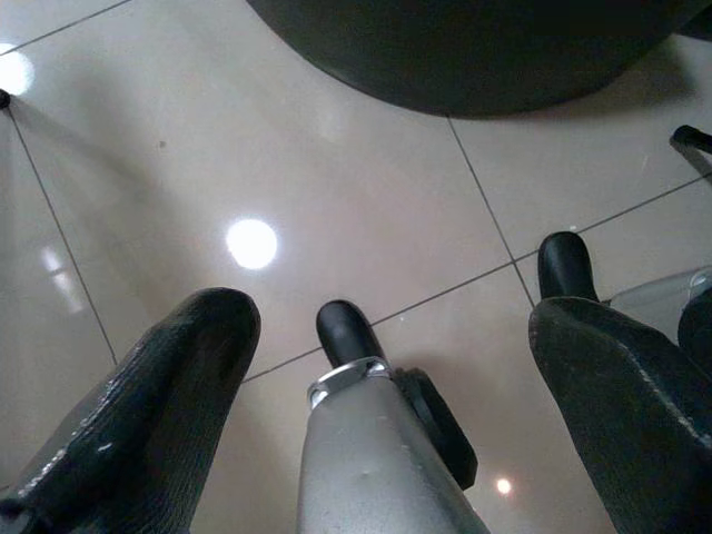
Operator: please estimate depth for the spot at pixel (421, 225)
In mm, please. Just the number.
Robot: 595
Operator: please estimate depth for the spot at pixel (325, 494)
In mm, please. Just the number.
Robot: 174
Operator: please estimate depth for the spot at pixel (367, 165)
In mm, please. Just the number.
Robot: 598
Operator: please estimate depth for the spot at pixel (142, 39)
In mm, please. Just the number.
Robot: 609
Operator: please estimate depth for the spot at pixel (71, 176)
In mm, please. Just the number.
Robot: 602
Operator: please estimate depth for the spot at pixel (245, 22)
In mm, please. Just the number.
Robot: 607
